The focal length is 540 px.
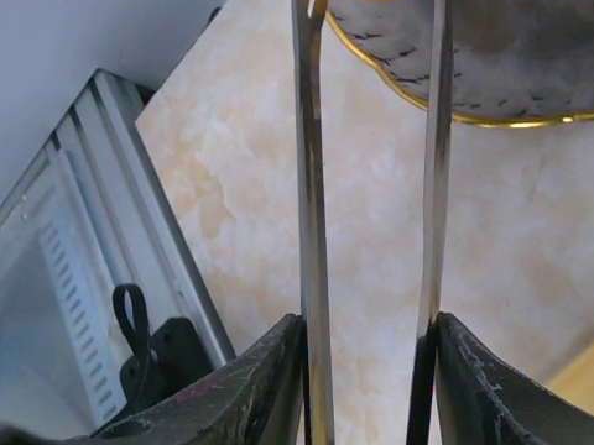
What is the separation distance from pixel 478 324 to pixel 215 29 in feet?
0.82

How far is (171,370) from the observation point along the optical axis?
12.80 inches

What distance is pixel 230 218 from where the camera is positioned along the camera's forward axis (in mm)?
329

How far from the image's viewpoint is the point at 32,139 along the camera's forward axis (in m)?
0.47

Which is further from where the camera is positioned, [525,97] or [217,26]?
[217,26]

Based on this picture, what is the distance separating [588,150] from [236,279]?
0.20m

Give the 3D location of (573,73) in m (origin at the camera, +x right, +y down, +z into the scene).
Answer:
(0.111, -0.061, 0.203)

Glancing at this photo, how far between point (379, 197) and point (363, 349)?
7.5 cm

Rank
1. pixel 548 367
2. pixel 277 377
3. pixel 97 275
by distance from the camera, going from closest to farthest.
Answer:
pixel 277 377 < pixel 548 367 < pixel 97 275

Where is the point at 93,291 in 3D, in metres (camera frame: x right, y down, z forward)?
(-0.141, 0.049, 0.402)

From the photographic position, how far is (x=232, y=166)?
0.33 metres

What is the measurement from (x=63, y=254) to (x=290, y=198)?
0.717 ft

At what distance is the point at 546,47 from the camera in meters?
0.21

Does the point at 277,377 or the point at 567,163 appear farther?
the point at 567,163

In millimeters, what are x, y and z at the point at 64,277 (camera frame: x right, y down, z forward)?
(-170, 42, 430)

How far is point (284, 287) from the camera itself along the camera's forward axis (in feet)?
0.97

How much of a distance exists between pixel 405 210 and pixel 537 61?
8.8 cm

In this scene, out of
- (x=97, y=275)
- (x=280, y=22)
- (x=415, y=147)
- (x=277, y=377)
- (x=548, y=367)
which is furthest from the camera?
(x=97, y=275)

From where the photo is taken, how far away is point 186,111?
0.37 meters

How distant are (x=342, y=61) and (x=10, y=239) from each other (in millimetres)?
345

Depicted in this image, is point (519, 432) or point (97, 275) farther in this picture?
point (97, 275)

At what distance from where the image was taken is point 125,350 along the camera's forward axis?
0.37 metres

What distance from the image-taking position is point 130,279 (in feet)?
1.25
